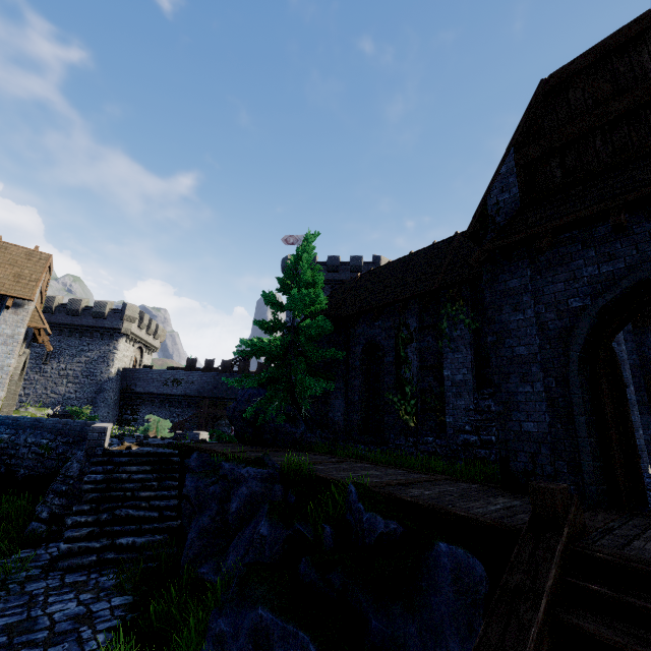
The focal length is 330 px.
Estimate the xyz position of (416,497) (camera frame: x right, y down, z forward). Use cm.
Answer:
(146, 276, 521)

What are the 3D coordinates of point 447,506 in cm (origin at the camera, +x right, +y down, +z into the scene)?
(179, 266, 480)

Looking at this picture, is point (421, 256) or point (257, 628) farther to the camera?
point (421, 256)

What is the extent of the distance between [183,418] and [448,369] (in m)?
28.5

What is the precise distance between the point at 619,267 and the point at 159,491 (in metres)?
11.5

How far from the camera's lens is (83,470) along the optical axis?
877 centimetres

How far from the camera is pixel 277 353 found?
547 inches

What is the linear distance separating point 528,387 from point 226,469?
623cm

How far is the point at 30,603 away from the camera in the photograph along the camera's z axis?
5316 mm

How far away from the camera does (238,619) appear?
362 cm

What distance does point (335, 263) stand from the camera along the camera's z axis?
35156 millimetres

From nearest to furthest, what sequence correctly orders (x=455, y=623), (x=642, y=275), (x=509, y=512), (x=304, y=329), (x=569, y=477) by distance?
(x=455, y=623) → (x=509, y=512) → (x=642, y=275) → (x=569, y=477) → (x=304, y=329)

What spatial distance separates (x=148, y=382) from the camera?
116 feet

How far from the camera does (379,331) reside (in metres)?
14.0

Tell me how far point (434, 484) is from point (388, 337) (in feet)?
24.7

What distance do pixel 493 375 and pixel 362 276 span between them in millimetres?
11633

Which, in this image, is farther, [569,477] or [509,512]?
[569,477]

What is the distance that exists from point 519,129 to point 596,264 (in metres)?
3.97

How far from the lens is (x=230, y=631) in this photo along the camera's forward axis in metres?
3.57

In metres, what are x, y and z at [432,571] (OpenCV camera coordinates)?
(1.12, 2.56, 3.39)

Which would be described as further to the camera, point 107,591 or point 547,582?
point 107,591

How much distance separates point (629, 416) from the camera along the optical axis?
18.6 feet

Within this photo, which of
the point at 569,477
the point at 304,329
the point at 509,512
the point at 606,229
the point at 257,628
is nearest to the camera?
the point at 257,628
